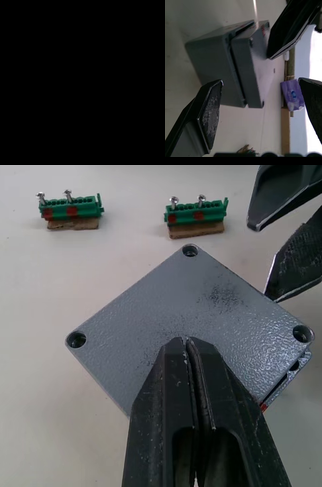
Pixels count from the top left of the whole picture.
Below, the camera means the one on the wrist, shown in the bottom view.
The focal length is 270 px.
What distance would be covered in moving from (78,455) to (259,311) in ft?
0.351

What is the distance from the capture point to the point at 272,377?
3.75 inches

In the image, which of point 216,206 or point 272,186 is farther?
point 216,206

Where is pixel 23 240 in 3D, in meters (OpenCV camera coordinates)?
(-0.105, -0.065, 0.199)

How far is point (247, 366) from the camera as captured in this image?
9.7cm

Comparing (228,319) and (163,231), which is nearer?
(228,319)

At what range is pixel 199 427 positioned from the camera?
0.060 m

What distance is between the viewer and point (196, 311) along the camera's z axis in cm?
11.0

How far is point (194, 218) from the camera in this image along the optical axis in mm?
194

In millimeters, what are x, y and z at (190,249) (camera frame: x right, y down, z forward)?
(14, -36, 125)

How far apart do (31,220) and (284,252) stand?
190 mm

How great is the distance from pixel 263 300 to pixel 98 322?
6.9 cm

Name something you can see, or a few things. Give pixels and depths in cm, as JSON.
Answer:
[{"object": "grey lid", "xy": [192, 316], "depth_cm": 10.9}]

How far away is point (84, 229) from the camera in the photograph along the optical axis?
0.205 meters

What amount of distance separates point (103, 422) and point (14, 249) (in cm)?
14.7

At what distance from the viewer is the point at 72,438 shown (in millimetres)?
130

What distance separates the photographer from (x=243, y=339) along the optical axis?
4.08 inches

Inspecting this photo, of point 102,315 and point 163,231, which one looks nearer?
point 102,315
